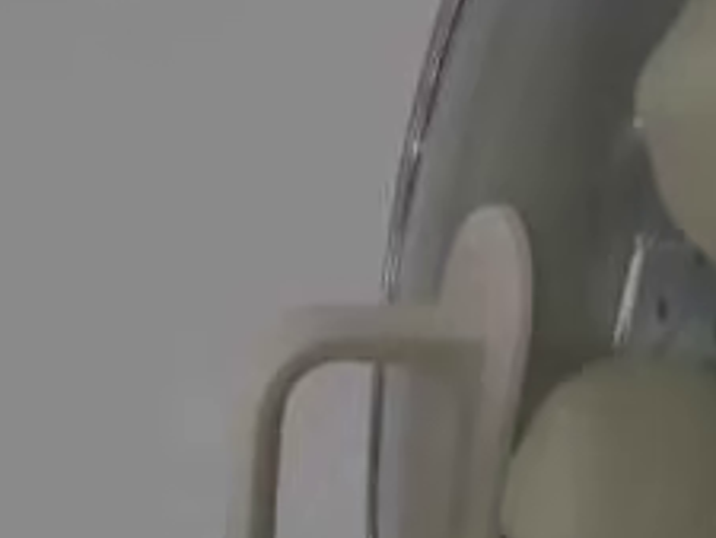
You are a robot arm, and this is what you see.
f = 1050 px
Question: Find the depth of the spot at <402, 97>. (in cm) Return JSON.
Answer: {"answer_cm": 51.4}

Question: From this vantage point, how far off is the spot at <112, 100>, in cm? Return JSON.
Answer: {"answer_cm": 47.3}

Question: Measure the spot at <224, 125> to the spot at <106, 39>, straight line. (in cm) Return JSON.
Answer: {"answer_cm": 6.6}

